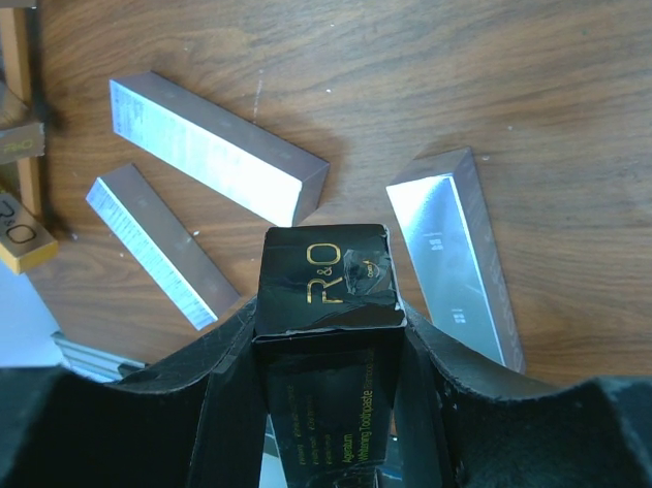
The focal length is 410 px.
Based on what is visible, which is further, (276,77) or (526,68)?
(276,77)

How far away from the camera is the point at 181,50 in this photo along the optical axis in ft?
0.984

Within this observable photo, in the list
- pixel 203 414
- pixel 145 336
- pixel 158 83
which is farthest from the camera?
pixel 145 336

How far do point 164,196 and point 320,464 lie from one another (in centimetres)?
32.1

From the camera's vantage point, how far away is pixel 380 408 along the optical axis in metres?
0.124

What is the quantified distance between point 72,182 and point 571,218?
0.490m

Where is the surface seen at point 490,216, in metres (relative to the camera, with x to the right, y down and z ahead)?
(0.102, -0.017, 0.249)

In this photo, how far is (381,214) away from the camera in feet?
0.941

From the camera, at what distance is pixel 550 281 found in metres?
0.251

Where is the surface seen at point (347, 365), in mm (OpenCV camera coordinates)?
(6, 34, 111)

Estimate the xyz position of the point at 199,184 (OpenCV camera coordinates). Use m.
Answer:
(-0.111, -0.053, 0.362)

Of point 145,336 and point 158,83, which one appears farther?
point 145,336

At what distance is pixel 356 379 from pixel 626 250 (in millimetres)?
195

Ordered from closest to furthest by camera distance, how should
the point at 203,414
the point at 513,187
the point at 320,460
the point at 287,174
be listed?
the point at 203,414 → the point at 320,460 → the point at 513,187 → the point at 287,174

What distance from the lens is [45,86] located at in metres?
0.398

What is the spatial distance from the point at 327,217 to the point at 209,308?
6.21 inches

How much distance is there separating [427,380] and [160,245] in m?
0.346

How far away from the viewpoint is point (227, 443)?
8.2 cm

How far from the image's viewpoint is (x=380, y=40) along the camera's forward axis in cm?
23.0

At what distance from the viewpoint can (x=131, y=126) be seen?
1.015 ft

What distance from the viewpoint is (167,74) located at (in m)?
0.318

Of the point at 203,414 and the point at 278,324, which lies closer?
the point at 203,414

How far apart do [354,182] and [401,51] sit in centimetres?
8.9
